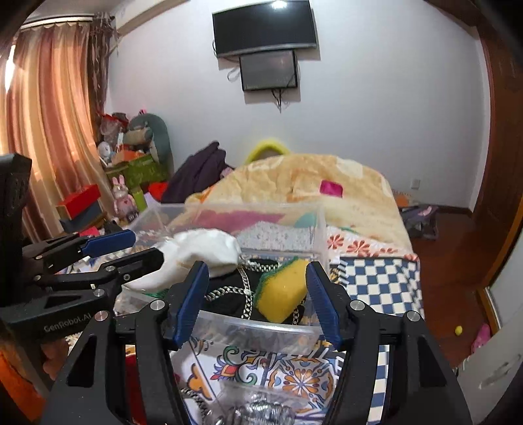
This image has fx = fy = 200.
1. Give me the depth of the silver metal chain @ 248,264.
~8.5 in.
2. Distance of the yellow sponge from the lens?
~5.9 in.
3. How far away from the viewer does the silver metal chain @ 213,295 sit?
~6.8 in.
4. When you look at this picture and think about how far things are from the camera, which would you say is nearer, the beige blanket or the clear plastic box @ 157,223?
The clear plastic box.
